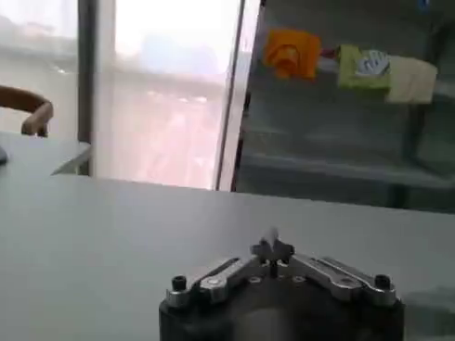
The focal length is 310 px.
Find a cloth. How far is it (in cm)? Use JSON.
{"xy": [292, 49], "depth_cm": 96.8}
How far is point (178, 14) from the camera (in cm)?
142.2
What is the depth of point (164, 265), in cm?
32.2
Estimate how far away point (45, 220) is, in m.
0.362
